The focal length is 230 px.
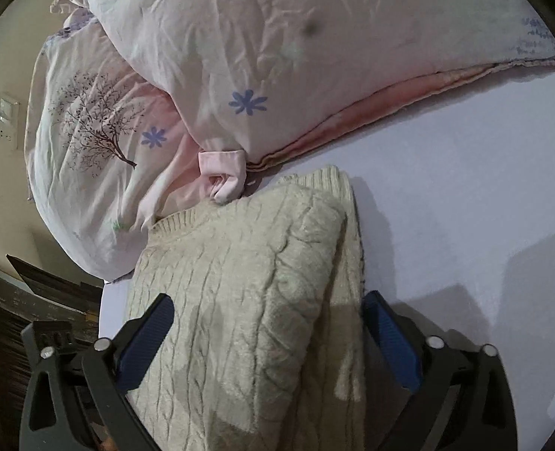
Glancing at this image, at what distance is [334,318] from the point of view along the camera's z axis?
0.104 meters

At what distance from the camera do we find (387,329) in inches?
3.25

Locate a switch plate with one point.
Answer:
(8, 115)

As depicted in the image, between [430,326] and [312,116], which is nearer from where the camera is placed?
[430,326]

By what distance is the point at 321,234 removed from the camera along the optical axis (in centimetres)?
11.5

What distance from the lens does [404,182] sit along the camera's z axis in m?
0.128

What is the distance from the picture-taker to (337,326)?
102 mm

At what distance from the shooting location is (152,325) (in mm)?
83

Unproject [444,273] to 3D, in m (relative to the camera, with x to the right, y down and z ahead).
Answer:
(0.086, 0.023, 0.093)

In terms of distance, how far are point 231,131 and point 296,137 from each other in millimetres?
54

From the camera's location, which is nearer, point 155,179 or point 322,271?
point 322,271

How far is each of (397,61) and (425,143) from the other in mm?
58

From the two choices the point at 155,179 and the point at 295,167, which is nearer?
the point at 295,167

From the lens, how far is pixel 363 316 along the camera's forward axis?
107mm

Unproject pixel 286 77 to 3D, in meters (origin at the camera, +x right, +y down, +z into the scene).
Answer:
(0.007, -0.095, 0.125)

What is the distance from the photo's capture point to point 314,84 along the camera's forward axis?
130mm

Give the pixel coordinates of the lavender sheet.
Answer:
(476, 182)

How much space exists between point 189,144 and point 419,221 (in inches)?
8.88

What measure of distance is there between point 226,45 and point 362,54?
82 mm
